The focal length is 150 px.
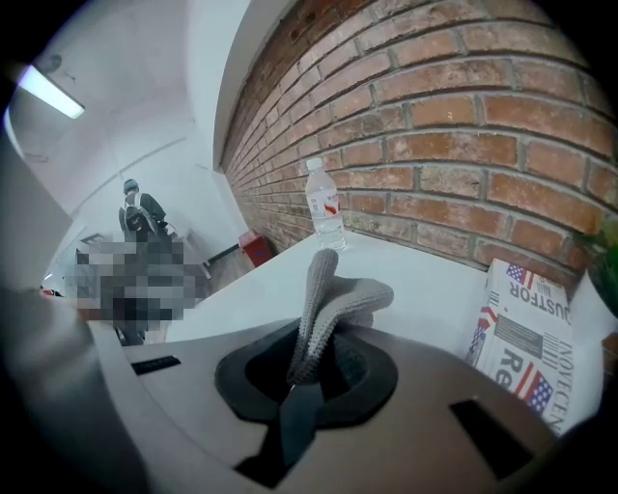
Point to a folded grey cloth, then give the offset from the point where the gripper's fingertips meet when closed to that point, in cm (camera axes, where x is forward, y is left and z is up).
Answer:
(334, 300), offset (-1.0, -2.4, 1.5)

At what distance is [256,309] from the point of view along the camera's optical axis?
281 millimetres

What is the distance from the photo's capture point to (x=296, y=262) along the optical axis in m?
0.388

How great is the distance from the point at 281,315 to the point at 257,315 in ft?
0.177

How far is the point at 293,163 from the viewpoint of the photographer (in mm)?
517

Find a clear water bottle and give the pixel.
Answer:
(323, 208)

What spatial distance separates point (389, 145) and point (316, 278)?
0.299m

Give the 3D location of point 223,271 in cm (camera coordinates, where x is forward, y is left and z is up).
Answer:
(202.0, 132.7, -39.7)

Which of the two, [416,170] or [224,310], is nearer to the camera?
[416,170]

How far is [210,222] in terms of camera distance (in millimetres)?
2183

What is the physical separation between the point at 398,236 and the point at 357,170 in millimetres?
191

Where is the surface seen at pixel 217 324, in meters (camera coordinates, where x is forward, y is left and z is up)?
(0.263, 0.201, -0.172)

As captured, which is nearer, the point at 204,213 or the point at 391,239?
the point at 391,239

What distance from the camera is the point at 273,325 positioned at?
23.8 centimetres

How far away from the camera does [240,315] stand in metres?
0.273

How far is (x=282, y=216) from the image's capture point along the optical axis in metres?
0.872

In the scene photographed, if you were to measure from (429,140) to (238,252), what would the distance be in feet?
8.941

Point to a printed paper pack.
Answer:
(526, 328)

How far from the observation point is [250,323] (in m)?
0.252

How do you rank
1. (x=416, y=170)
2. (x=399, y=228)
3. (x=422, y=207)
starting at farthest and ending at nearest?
1. (x=399, y=228)
2. (x=422, y=207)
3. (x=416, y=170)
